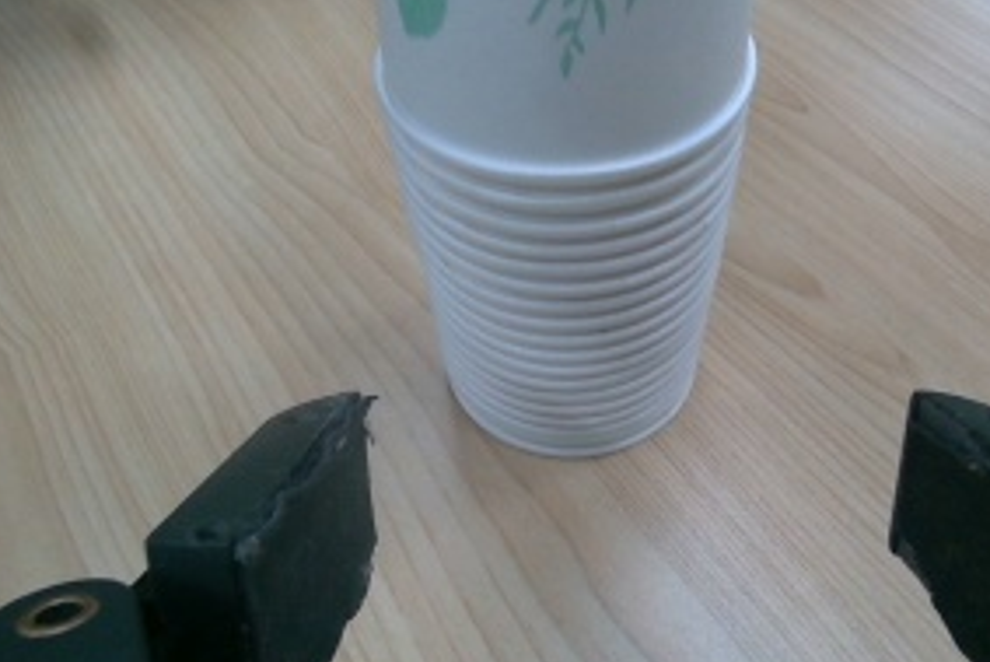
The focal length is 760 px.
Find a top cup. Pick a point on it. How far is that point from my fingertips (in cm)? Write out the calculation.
Where the fingertips would meet: pixel (631, 457), depth ≈ 11.2 cm
Top cup: pixel (550, 75), depth ≈ 11.5 cm
Ahead = object depth − fingertip depth = 11.5 − 11.2 = 0.3 cm
Right of the fingertips ≈ -1.2 cm
Down from the fingertips ≈ -5.8 cm
Total distance = √(ahead² + right² + down²) = √(0.3² + (-1.2)² + (-5.8)²) = 5.9 cm
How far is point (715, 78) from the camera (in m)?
0.13
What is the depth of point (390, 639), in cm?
17.6
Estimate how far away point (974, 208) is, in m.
0.25
